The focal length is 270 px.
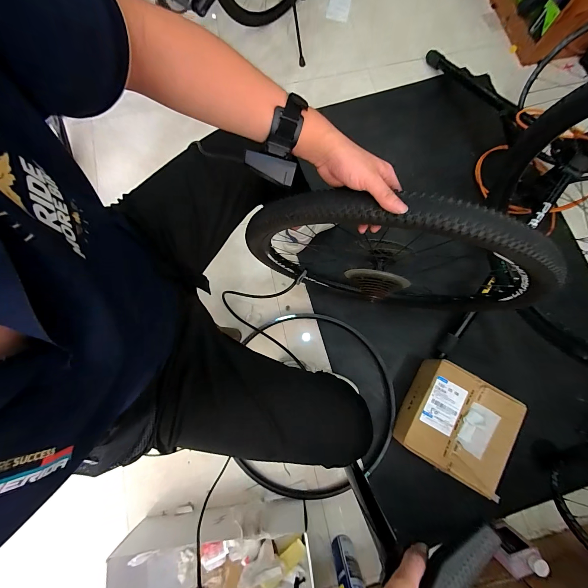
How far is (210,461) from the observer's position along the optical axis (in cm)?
97.0

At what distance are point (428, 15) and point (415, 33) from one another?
142 millimetres

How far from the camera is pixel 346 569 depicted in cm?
71.9

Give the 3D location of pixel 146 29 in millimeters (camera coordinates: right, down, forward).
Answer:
(-136, -243, 252)

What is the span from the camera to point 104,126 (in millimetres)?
1180

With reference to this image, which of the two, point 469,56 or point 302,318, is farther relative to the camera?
point 469,56

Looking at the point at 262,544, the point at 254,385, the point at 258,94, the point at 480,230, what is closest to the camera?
the point at 258,94

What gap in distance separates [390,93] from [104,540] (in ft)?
6.46

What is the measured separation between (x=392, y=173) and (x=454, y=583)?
0.46 m

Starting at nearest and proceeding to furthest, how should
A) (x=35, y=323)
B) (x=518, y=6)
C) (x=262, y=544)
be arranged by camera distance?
1. (x=35, y=323)
2. (x=262, y=544)
3. (x=518, y=6)

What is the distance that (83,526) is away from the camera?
849 millimetres

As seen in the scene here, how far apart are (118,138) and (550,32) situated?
1.91 m

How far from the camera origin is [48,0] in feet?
0.60

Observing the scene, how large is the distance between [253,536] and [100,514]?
1.805 ft

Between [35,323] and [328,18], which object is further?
[328,18]

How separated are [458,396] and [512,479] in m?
0.35

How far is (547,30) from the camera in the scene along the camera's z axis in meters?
1.17

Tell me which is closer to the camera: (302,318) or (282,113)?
(282,113)

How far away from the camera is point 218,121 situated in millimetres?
331

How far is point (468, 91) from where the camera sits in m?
1.15

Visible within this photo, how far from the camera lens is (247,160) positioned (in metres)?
0.35

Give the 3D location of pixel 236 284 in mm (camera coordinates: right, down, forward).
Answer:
(-210, -34, 1012)

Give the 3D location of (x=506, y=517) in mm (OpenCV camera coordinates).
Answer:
(656, 689, 848)
